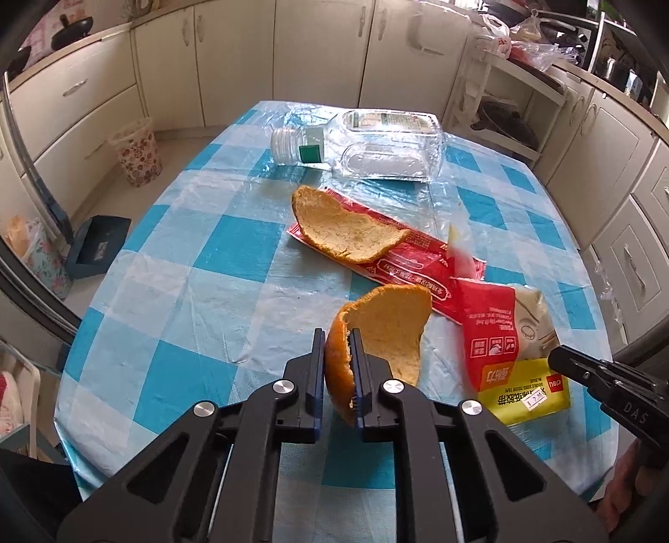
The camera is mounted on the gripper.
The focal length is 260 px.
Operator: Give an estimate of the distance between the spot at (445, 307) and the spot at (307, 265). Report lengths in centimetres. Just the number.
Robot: 9.9
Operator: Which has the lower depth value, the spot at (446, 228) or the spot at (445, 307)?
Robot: spot at (445, 307)
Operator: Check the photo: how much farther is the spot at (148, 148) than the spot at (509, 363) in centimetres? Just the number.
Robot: 63.8
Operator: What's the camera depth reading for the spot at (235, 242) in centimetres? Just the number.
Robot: 18.1
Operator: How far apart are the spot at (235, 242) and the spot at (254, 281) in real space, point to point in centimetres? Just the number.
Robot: 3.9
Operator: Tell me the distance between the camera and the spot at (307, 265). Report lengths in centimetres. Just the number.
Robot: 17.6
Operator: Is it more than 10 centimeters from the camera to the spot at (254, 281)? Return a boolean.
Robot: true
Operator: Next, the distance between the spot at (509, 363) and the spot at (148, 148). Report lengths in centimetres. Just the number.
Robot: 122.5
